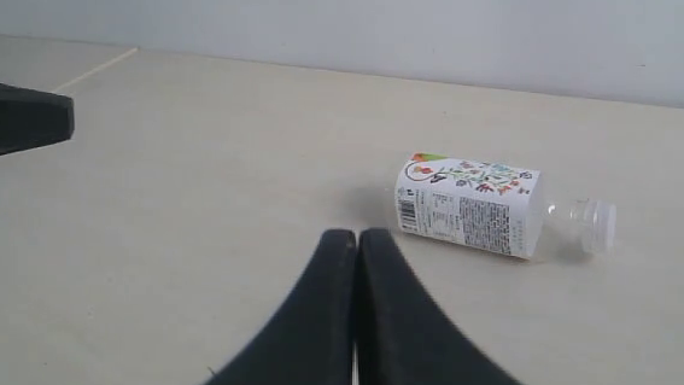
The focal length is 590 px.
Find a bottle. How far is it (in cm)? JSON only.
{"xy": [494, 208], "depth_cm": 46.6}
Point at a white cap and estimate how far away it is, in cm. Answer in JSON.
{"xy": [598, 232], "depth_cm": 44.5}
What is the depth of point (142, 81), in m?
0.94
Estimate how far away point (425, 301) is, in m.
0.09
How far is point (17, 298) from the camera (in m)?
0.54
